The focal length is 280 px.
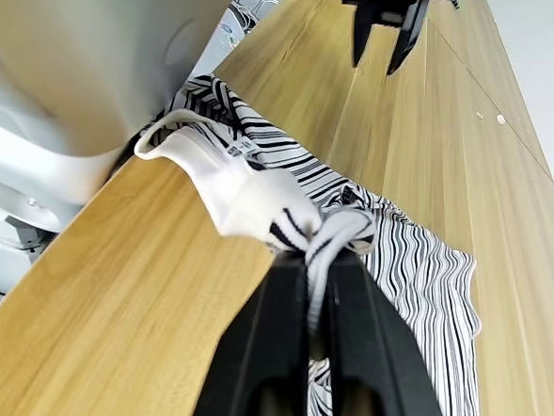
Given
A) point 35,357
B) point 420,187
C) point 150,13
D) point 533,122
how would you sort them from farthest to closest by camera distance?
point 533,122, point 420,187, point 35,357, point 150,13

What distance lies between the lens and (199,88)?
10.05 inches

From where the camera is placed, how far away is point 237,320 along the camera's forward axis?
0.213 ft

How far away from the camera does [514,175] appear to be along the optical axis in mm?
573

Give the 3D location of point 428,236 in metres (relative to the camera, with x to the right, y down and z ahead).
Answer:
(0.187, 0.035, 0.340)

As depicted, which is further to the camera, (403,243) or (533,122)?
(533,122)

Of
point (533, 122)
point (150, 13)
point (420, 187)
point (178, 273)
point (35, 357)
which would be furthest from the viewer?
point (533, 122)

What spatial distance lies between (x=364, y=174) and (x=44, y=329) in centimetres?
32.4

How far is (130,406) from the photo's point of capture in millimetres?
156

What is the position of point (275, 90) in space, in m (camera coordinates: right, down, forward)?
(-0.002, -0.132, 0.337)

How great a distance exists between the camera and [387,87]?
1.568 feet

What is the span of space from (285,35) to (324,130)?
0.478 ft

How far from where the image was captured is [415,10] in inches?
9.90

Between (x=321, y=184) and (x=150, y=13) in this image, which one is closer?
(x=150, y=13)

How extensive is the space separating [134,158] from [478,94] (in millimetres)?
792

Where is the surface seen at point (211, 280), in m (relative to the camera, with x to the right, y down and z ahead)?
(-0.048, 0.053, 0.210)

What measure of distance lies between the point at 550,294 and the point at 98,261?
0.656 metres

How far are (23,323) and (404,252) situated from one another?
0.316 metres

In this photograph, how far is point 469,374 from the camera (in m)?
0.279

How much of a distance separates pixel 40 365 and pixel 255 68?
31.9cm

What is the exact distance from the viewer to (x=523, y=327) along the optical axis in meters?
0.375

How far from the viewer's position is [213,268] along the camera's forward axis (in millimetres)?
214

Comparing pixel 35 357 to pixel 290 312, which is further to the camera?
pixel 35 357
